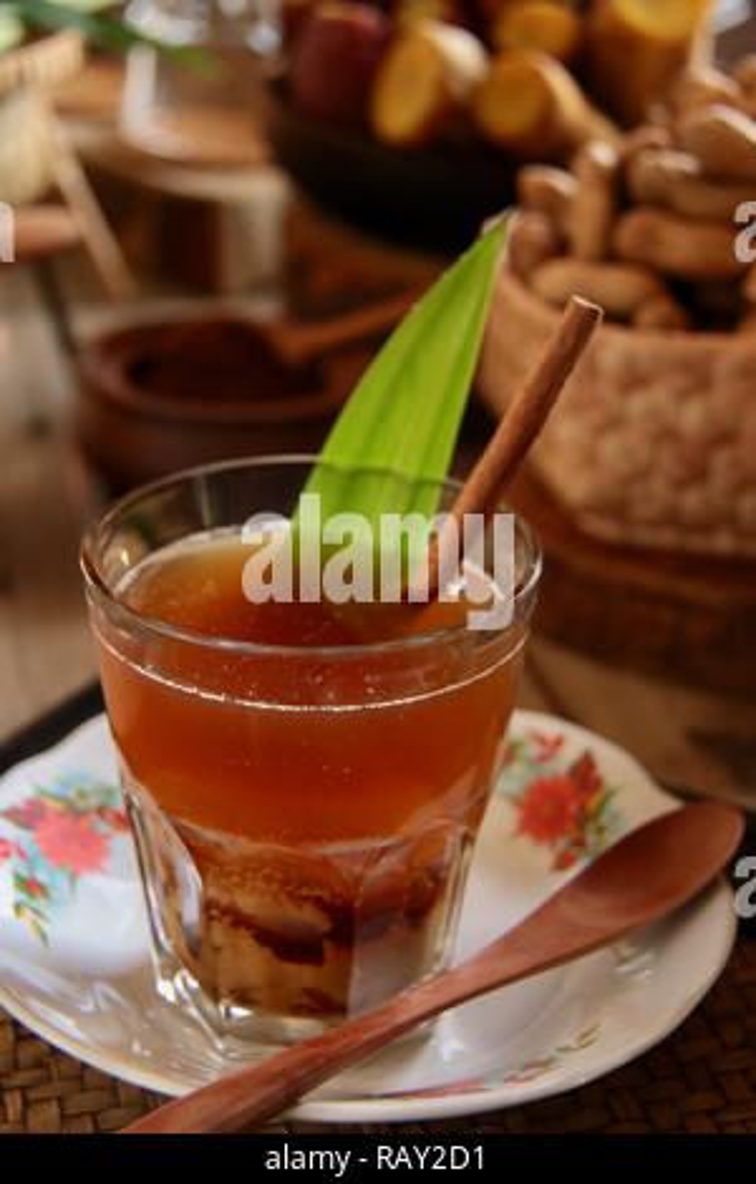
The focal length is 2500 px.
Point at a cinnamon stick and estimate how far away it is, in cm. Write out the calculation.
Position in the image: (520, 426)
Endpoints: (429, 595), (590, 306)
Span in the image = √((590 − 429)² + (595 − 306)²) = 331 px
Actual span ≈ 5.9 cm
Distance = focal length × actual span / span in the image = 2500 × 5.9 / 331 = 44.6 cm
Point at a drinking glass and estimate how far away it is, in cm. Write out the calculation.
Position in the image: (291, 777)
Endpoints: (220, 464), (346, 1013)
Span in the image = √((346 − 220)² + (1013 − 464)²) = 563 px
Actual span ≈ 10.2 cm
Distance = focal length × actual span / span in the image = 2500 × 10.2 / 563 = 45.3 cm
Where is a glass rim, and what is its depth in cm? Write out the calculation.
Position in the image: (280, 651)
Endpoints: (79, 555), (532, 585)
Span in the image = √((532 − 79)² + (585 − 555)²) = 454 px
Actual span ≈ 8.2 cm
Distance = focal length × actual span / span in the image = 2500 × 8.2 / 454 = 45.2 cm
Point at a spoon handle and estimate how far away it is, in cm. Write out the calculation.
Position in the image: (338, 1044)
Endpoints: (127, 1129), (590, 943)
Span in the image = √((590 − 127)² + (1129 − 943)²) = 499 px
Actual span ≈ 8.3 cm
Distance = focal length × actual span / span in the image = 2500 × 8.3 / 499 = 41.6 cm
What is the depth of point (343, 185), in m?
0.791
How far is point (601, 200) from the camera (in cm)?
60.7
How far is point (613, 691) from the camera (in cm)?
61.1
